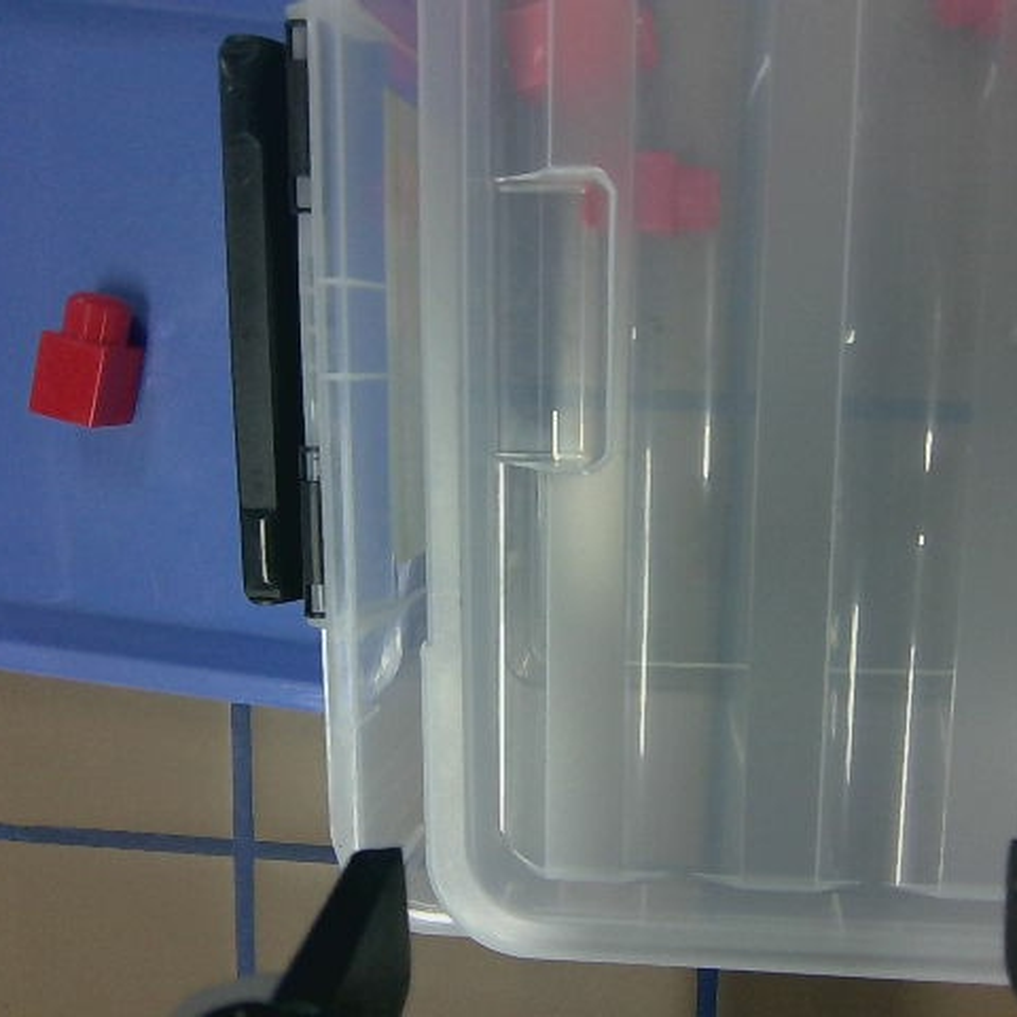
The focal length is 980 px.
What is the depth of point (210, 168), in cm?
44.8
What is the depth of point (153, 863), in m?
0.510
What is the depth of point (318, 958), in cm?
11.6
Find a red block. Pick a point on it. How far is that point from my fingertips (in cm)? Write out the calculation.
Where the fingertips would meet: pixel (700, 864), depth ≈ 16.0 cm
Red block: pixel (90, 369), depth ≈ 43.6 cm
Forward = object depth - fingertip depth = 43.6 - 16.0 = 27.6 cm
Right of the fingertips ≈ -25.0 cm
Down from the fingertips ≈ -12.1 cm
Total distance = sqrt(forward^2 + right^2 + down^2) = sqrt(27.6^2 + (-25.0)^2 + (-12.1)^2) = 39.2 cm
